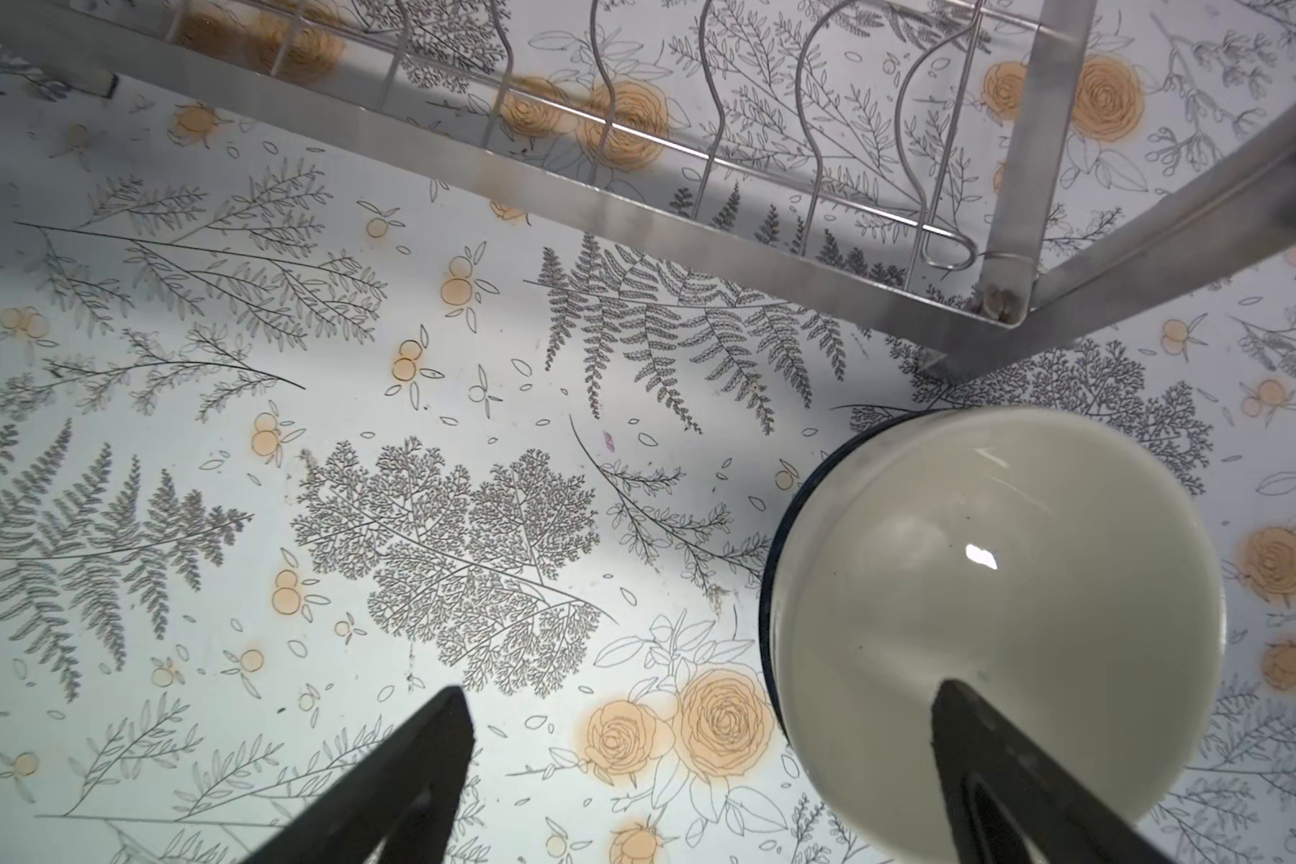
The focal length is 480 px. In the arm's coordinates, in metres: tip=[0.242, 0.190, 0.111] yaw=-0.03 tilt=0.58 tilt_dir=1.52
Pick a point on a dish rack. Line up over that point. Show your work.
Dish rack: pixel (688, 175)
Spot straight below the gripper: (696, 603)
Gap right in the image ≈ -0.006 m
Gap up in the image ≈ 0.169 m
Image right, in the arm's axes = (cos(yaw), sin(yaw)) = (cos(-0.03), sin(-0.03)) = (1.000, -0.030)
Image up, in the arm's axes = (-sin(yaw), cos(yaw)) = (0.030, 1.000)
Move = gap right · image right + gap up · image up = -0.006 · (1.000, -0.030) + 0.169 · (0.030, 1.000) = (-0.001, 0.169) m
Goal = tip + move = (0.242, 0.190) + (-0.001, 0.169) = (0.241, 0.359) m
Distance to move = √((-0.001)² + 0.169²) = 0.169 m
Lined up before the move (within 0.02 m)? 0.169 ≥ 0.02, so no
